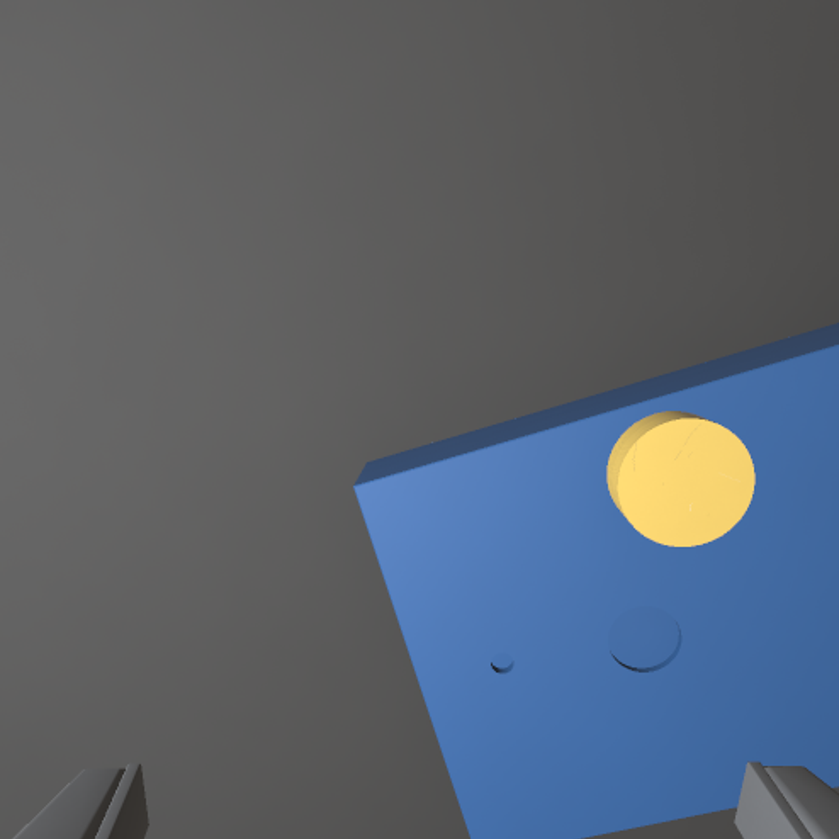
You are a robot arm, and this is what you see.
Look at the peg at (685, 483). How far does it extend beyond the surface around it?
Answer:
17 millimetres
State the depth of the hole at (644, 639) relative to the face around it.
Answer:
3 millimetres
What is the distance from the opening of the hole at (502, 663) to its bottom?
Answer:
4 millimetres
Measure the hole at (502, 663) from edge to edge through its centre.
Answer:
9 millimetres
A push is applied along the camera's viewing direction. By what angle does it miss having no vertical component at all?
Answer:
81 degrees
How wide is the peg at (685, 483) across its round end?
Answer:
43 millimetres
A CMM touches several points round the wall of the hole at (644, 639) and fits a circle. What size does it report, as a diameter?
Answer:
26 millimetres
